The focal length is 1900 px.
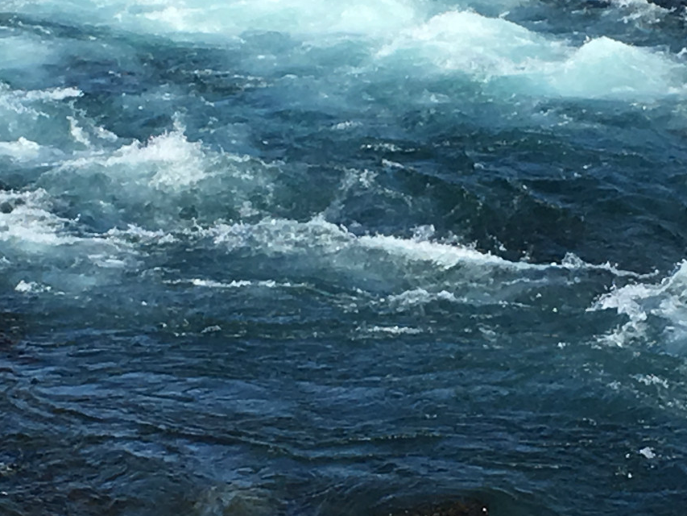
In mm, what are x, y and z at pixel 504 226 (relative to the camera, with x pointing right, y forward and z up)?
(1816, 21359, 349)

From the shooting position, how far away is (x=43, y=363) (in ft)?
62.0

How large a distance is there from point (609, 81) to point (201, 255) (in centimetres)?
696

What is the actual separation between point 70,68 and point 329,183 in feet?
18.1

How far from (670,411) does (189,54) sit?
450 inches

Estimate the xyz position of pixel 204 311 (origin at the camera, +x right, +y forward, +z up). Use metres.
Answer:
(-1.45, 19.80, -0.56)

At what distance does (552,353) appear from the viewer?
18651 millimetres

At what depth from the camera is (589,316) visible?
63.4 ft

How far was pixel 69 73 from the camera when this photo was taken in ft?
85.8

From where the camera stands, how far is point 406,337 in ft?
62.6

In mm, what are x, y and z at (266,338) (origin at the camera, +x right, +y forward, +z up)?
(-783, 19222, -813)

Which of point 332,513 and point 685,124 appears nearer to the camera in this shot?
point 332,513

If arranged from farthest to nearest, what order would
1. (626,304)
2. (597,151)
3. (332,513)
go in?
(597,151)
(626,304)
(332,513)

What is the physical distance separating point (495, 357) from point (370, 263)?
8.14 feet

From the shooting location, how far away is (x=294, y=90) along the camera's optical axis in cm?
2529

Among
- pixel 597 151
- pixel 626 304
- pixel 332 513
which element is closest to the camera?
pixel 332 513

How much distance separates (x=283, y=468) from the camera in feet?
55.6

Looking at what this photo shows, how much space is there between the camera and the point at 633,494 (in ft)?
53.6

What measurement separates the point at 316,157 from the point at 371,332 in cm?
451

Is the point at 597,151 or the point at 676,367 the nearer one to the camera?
the point at 676,367

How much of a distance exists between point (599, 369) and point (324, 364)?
2.70 metres

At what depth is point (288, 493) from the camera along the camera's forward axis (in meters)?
16.6

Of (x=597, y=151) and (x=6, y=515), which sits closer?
(x=6, y=515)
